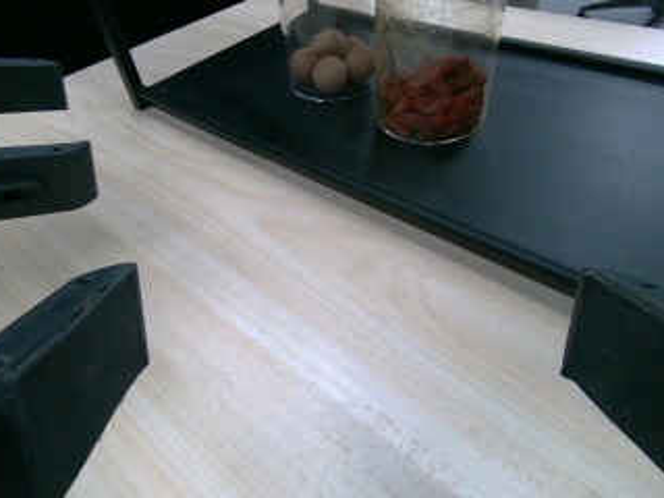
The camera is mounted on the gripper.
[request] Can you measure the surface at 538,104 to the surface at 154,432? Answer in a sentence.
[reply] The distance separating the surface at 538,104 and the surface at 154,432 is roughly 274 millimeters.
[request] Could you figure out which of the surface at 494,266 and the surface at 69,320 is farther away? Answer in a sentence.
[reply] Comparing the surface at 69,320 and the surface at 494,266, the more distant object is the surface at 494,266.
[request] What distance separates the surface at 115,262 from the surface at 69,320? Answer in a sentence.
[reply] The segment joining the surface at 115,262 and the surface at 69,320 has a length of 169 millimeters.
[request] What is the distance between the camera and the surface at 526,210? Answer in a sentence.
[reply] As far as I can tell, the surface at 526,210 is 219 millimeters from the camera.
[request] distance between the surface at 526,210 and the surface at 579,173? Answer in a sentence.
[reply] Going straight from the surface at 526,210 to the surface at 579,173 covers 43 millimeters.
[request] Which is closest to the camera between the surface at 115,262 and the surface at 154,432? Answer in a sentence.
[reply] Of the surface at 115,262 and the surface at 154,432, the lower depth value goes to the surface at 154,432.
